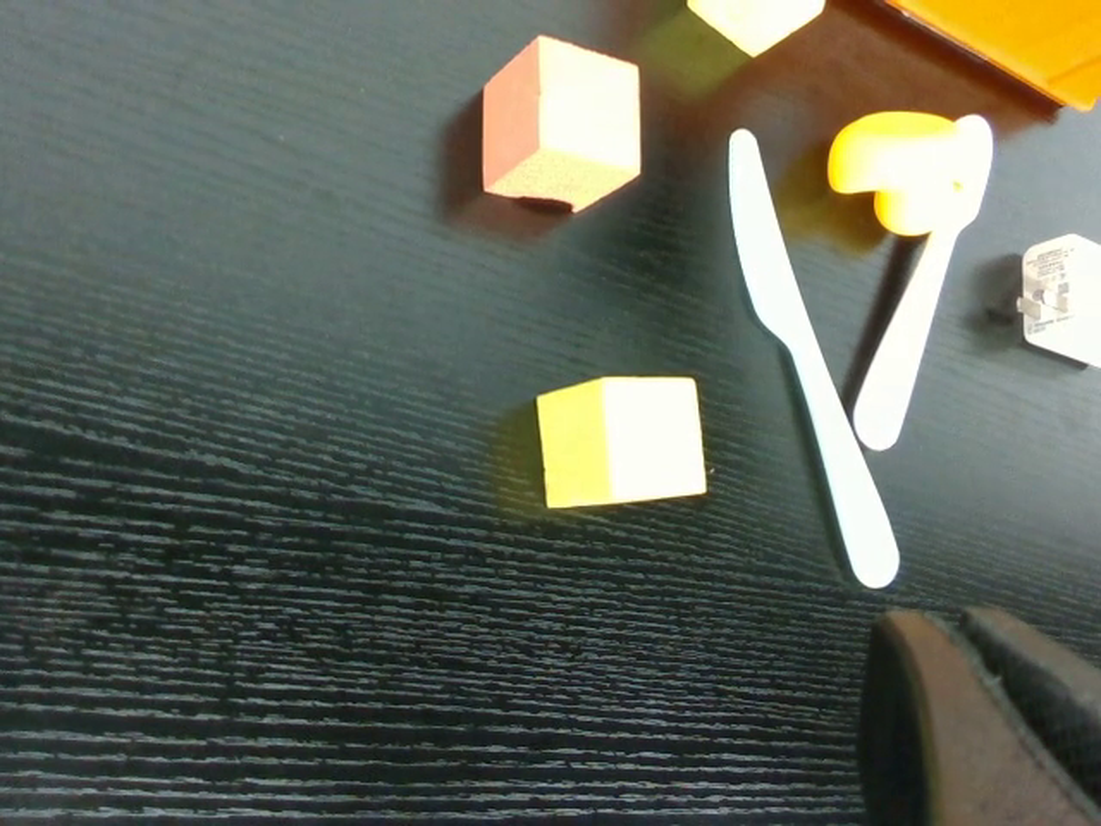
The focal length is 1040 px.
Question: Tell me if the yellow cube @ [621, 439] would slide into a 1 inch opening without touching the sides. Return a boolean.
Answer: False

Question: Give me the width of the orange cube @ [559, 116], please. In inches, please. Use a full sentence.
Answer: Measured across, the orange cube @ [559, 116] comes to 2.0 inches.

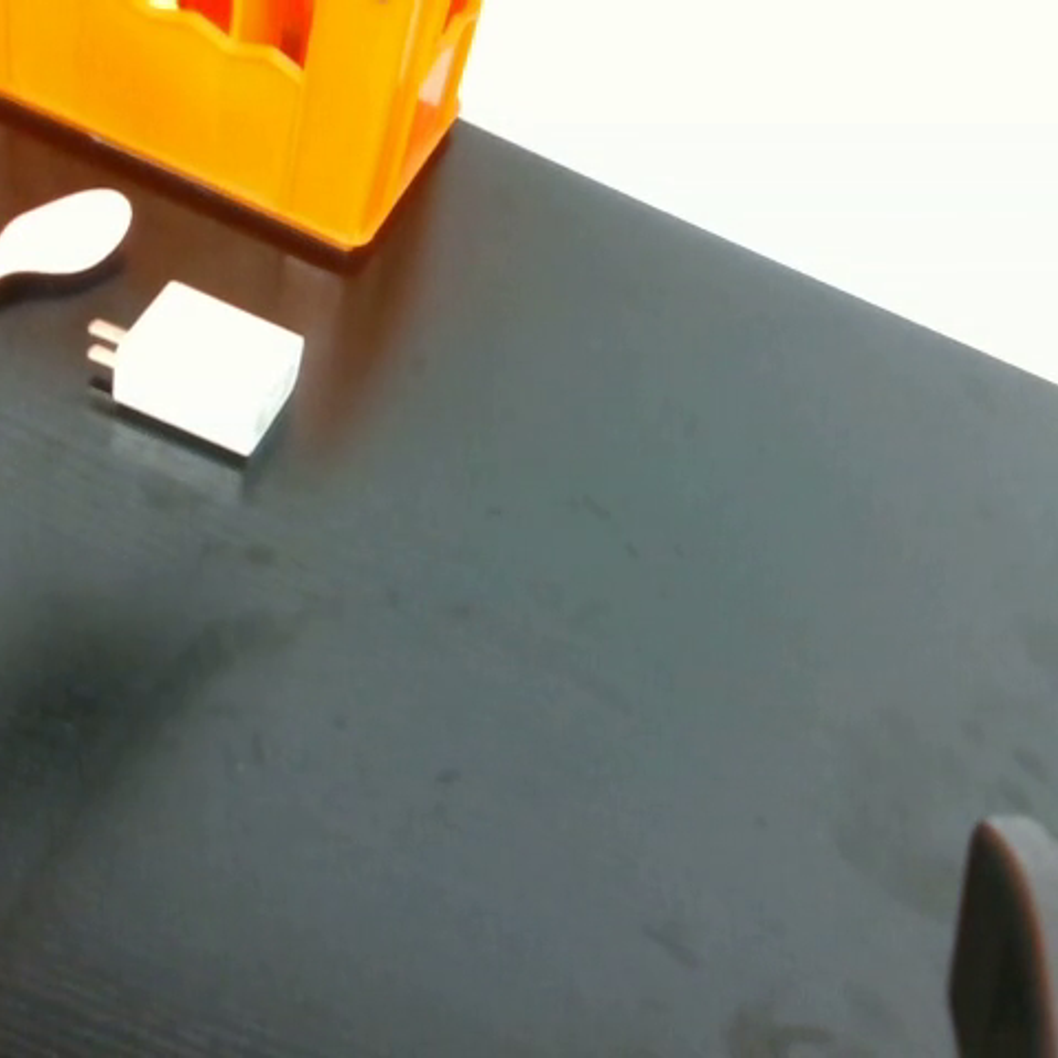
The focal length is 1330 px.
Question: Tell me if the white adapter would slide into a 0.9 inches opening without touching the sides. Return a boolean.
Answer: False

